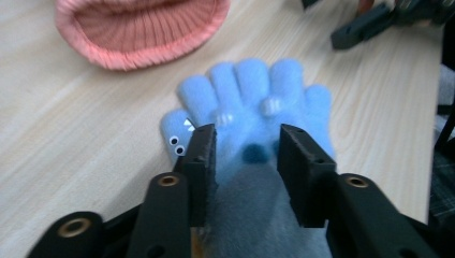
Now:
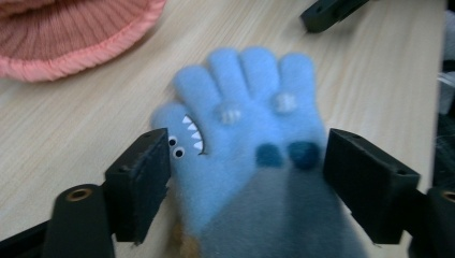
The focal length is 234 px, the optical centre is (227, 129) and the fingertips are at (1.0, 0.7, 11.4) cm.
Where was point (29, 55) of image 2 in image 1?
[113, 47]
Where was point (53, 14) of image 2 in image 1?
[138, 17]
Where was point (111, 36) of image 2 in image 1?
[176, 40]
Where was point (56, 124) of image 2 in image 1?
[122, 108]
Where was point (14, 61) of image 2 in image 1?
[101, 50]
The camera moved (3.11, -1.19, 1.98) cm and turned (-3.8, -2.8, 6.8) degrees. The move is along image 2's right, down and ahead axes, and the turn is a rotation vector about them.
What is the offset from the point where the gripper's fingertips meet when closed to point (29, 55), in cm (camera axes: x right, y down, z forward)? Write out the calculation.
In image 1: (113, 47)
Lens distortion: small
Without the rotation = (113, 47) rotated by (3.8, 2.8, -6.8) degrees = (115, 45)
Disparity in x = 115 - 29 = 86 px
Pixels from centre = 115 - 227 = -112 px
Depth = (focal length * move right - pixels from centre * move ahead) / disparity = (234 * 3.11 - (-112) * 1.98) / 86 = (727.74 - (-221.76)) / 86 = 949.5 / 86 = 11.0 cm
Right of the camera = (x - centre x) * depth / focal length = (29 - 227) * 11.0 / 234 = -9.3 cm
Down from the camera = (y - centre y) * depth / focal length = (55 - 129) * 11.0 / 234 = -3.5 cm
From the fingertips = (right, down, depth) - fingertips = (-9.3, -3.5, 11.0) - (1.0, 0.7, 11.4) = (-10.3, -4.2, -0.4) cm
Between the fingers? no
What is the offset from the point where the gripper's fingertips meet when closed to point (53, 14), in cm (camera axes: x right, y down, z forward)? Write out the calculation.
In image 1: (138, 17)
Lens distortion: small
Without the rotation = (138, 17) rotated by (3.8, 2.8, -6.8) degrees = (135, 11)
Disparity in x = 135 - 53 = 82 px
Pixels from centre = 135 - 227 = -92 px
Depth = (focal length * move right - pixels from centre * move ahead) / disparity = (234 * 3.11 - (-92) * 1.98) / 82 = (727.74 - (-182.16)) / 82 = 909.9 / 82 = 11.1 cm
Right of the camera ~ -8.4 cm
Down from the camera ~ -5.5 cm
From the fingertips = (right, down, depth) - fingertips = (-8.4, -5.5, 11.1) - (1.0, 0.7, 11.4) = (-9.4, -6.2, -0.3) cm
Between the fingers? no
